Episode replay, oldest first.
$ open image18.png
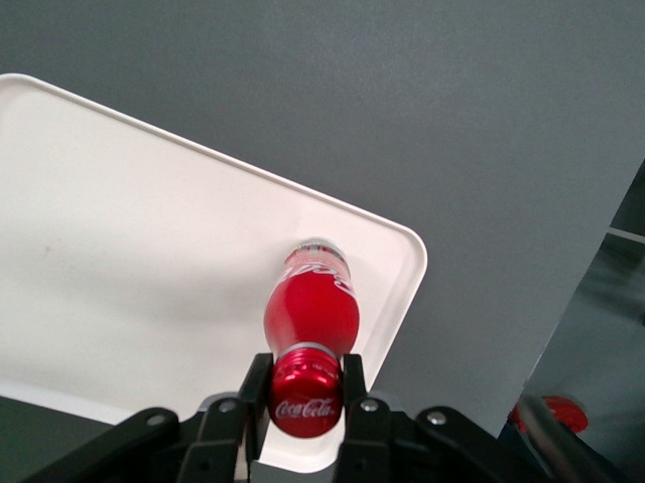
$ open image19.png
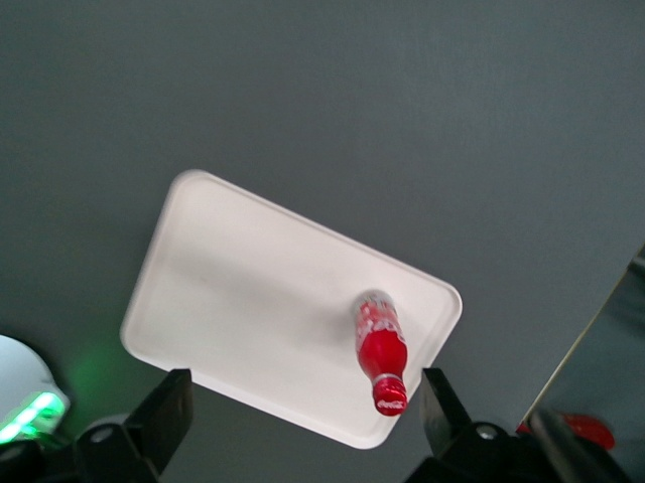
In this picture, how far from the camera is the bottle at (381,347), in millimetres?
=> The distance from the camera to the bottle at (381,347) is 370 millimeters.
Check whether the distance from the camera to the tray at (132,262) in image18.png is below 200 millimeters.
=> No
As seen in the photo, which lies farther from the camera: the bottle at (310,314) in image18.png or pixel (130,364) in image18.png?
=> Comparing pixel (130,364) in image18.png and the bottle at (310,314) in image18.png, the more distant object is pixel (130,364) in image18.png.
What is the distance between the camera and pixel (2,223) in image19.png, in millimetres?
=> The estimated depth of pixel (2,223) in image19.png from the camera is 469 millimeters.
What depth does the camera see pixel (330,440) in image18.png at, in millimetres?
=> The range from the camera to pixel (330,440) in image18.png is 383 millimeters.
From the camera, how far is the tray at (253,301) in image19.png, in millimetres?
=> The distance from the camera to the tray at (253,301) in image19.png is 491 millimeters.
